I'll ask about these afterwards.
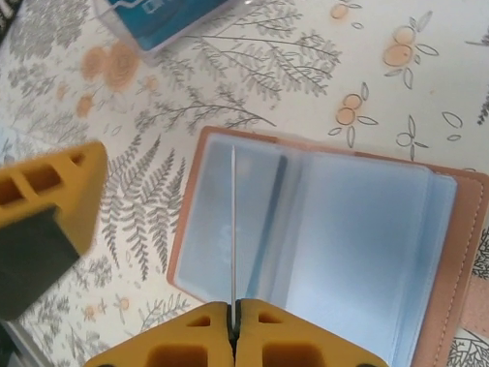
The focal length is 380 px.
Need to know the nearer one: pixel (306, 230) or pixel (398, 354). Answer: Pixel (398, 354).
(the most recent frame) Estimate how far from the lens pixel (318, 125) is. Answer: 8.0 inches.
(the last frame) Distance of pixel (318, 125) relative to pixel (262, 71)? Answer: 2.0 inches.
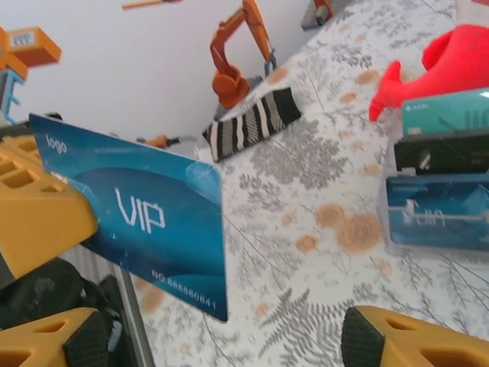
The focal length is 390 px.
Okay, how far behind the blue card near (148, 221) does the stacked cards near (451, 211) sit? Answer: 7.4 inches.
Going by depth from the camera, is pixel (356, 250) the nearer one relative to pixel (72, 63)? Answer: Yes.
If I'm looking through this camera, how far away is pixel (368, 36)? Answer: 23.0 inches.
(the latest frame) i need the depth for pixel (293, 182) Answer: 18.7 inches.
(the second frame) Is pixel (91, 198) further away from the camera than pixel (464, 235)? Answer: No.
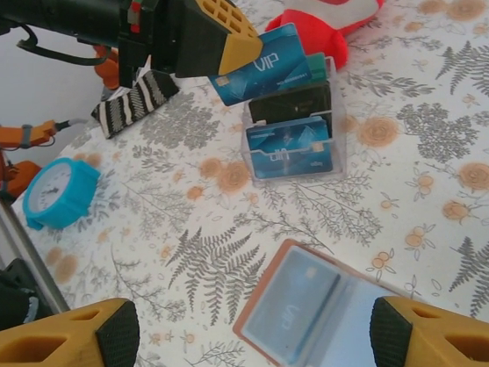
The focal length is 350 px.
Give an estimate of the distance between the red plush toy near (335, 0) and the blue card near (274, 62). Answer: 7.2 inches.
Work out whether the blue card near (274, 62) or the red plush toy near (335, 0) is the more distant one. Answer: The red plush toy.
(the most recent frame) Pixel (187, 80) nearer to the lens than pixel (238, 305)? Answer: No.
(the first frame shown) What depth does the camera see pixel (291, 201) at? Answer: 7.7 inches.
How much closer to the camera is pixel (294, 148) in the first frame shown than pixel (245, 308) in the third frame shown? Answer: 5.2 inches.
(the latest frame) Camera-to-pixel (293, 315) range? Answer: 11.9 inches.
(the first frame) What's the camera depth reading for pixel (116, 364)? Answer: 2.5 inches.
